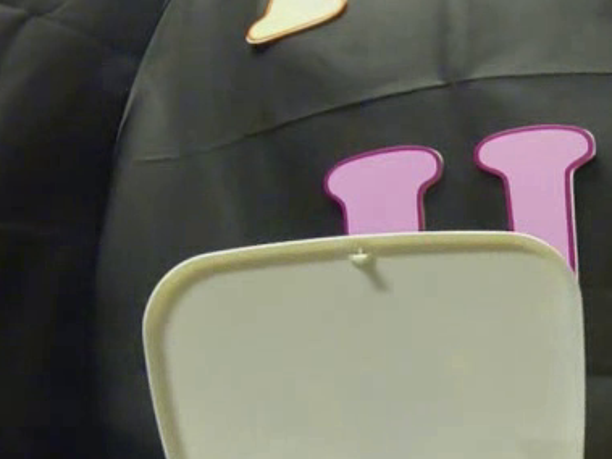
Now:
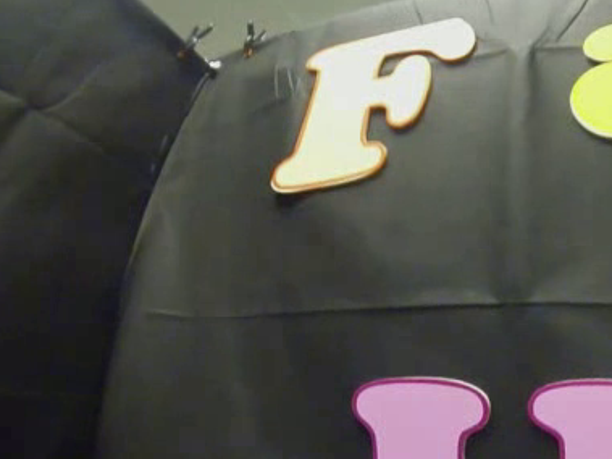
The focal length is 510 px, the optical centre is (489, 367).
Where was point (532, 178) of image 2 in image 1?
[469, 0]
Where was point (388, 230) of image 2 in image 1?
[348, 51]
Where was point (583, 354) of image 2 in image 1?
[520, 114]
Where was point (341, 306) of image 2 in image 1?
[312, 114]
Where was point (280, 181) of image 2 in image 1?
[254, 35]
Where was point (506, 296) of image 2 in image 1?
[451, 78]
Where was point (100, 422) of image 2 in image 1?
[100, 261]
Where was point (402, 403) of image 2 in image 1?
[368, 173]
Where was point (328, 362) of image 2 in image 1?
[302, 164]
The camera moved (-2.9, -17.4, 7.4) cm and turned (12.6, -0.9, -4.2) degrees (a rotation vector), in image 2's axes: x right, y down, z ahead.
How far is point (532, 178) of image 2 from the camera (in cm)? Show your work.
Same point in image 1: (469, 0)
Lens distortion: too large to triangulate
Estimated depth ≈ 50.9 cm
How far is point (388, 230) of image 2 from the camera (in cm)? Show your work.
Same point in image 1: (348, 51)
Lens distortion: too large to triangulate
Estimated depth ≈ 54.0 cm
